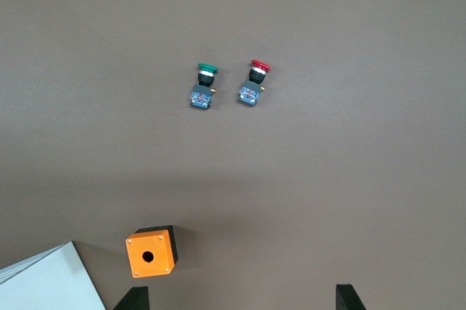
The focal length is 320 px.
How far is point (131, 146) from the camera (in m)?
0.623
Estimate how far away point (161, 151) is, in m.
0.625
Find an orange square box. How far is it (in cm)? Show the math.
Location: (151, 248)
Edges: (128, 256), (175, 248)
Size in pixels = sqrt((175 - 128)^2 + (256 - 248)^2) = 48 px
Real size: about 8.7 cm
Distance = focal length * real size / size in pixels = 320 * 8.7 / 48 = 58.0 cm
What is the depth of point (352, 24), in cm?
58.9
